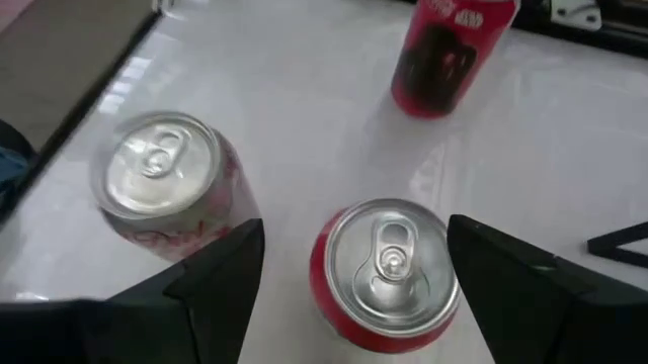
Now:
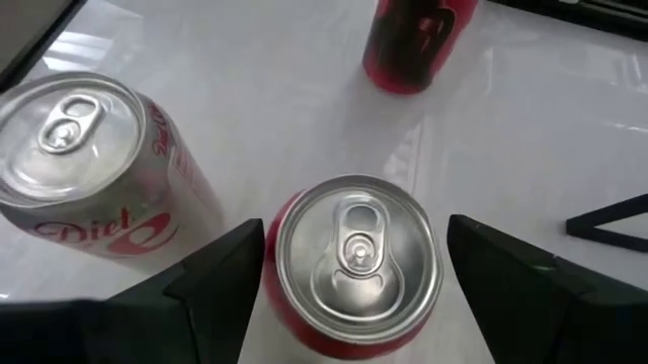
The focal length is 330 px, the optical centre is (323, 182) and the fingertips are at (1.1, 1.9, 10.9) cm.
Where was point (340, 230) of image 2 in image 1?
[377, 243]
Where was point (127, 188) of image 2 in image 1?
[203, 207]
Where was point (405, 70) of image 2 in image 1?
[430, 99]
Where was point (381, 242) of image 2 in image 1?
[411, 253]
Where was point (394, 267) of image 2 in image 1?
[422, 274]
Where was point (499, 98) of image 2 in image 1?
[521, 120]
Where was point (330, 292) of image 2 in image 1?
[369, 294]
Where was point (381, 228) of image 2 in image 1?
[411, 242]
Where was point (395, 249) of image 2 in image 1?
[422, 259]
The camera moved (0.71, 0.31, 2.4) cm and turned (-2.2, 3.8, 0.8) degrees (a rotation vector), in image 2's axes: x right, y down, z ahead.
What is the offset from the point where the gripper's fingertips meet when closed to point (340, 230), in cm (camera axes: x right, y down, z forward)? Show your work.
Same point in image 1: (377, 243)
Lens distortion: small
Corrected for the turn = (377, 243) rotated by (2.2, -3.8, -0.8) degrees = (355, 229)
Disparity in x = 355 - 340 = 15 px
Pixels from centre = 355 - 323 = 32 px
Depth = (focal length · move right - pixels from centre · move ahead) / disparity = (330 · 0.71 - 32 · 2.4) / 15 = (234.3 - 76.8) / 15 = 157.5 / 15 = 10.5 cm
Right of the camera = (x - centre x) · depth / focal length = (340 - 323) · 10.5 / 330 = 0.5 cm
Down from the camera = (y - centre y) · depth / focal length = (230 - 182) · 10.5 / 330 = 1.5 cm
From the fingertips = (right, down, depth) - fingertips = (0.5, 1.5, 10.5) - (1.1, 1.9, 10.9) = (-0.6, -0.4, -0.4) cm
If I closed now, would that point be between the fingertips? yes
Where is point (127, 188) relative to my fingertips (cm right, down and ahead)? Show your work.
Same point in image 1: (203, 207)
Lens distortion: small
Corrected for the turn = (203, 207) rotated by (2.2, -3.8, -0.8) degrees = (178, 197)
Disparity in x = 178 - 127 = 51 px
Pixels from centre = 178 - 323 = -145 px
Depth = (focal length · move right - pixels from centre · move ahead) / disparity = (330 · 0.71 - (-145) · 2.4) / 51 = (234.3 - (-348)) / 51 = 582.3 / 51 = 11.4 cm
Right of the camera = (x - centre x) · depth / focal length = (127 - 323) · 11.4 / 330 = -6.8 cm
Down from the camera = (y - centre y) · depth / focal length = (188 - 182) · 11.4 / 330 = 0.2 cm
From the fingertips = (right, down, depth) - fingertips = (-6.8, 0.2, 11.4) - (1.1, 1.9, 10.9) = (-7.9, -1.7, 0.5) cm
If I closed now, would that point be between the fingertips? no
